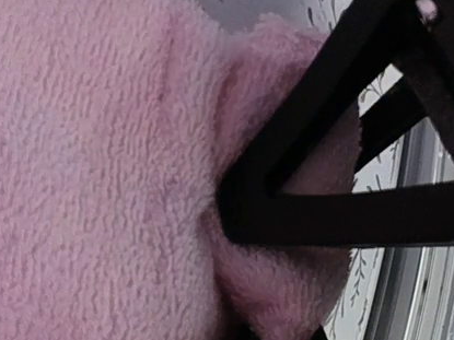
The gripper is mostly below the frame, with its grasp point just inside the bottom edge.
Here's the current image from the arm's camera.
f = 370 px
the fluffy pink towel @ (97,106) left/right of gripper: left
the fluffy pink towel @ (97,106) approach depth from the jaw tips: 13mm
